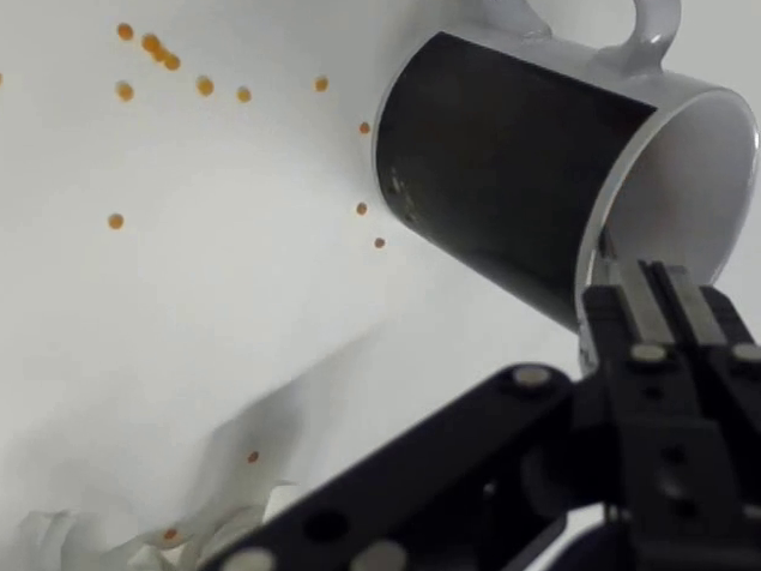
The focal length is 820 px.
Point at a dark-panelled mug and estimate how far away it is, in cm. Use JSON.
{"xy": [557, 149], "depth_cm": 22.9}
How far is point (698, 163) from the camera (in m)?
0.272
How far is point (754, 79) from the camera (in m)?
0.461
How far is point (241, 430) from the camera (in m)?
0.293
